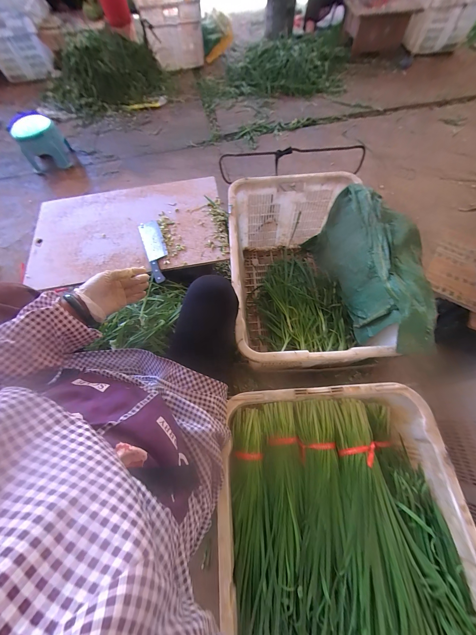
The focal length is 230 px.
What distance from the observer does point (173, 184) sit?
2.887ft

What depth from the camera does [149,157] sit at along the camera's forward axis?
1.46 meters

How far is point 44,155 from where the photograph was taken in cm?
126.4

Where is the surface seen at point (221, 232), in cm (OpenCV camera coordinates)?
(-5.6, -29.4, 80.0)

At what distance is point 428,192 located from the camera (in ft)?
4.48

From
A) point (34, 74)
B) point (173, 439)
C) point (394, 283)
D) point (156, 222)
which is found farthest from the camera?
point (34, 74)

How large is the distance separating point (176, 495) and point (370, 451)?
419mm

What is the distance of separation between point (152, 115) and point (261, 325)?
1658 mm

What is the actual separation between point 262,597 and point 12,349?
1.986ft

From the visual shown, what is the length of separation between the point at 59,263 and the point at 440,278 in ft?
4.27

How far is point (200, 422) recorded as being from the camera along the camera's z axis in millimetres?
419

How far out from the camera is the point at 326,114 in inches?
73.69

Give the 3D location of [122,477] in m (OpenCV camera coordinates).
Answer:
(-0.102, 0.142, 0.204)

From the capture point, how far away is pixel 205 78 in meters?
1.74

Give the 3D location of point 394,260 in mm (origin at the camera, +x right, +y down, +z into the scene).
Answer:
(447, -163, 656)

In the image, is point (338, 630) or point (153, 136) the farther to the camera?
point (153, 136)

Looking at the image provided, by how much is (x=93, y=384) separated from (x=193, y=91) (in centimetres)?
221.5

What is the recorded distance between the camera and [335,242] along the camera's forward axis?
0.93m

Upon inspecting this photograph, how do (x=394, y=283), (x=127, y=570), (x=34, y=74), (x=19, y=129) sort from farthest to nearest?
(x=34, y=74) > (x=19, y=129) > (x=394, y=283) > (x=127, y=570)

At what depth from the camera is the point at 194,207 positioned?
851mm

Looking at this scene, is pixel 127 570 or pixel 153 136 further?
pixel 153 136

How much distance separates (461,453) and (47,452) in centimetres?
106.4

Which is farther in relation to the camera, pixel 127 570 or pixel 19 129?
pixel 19 129
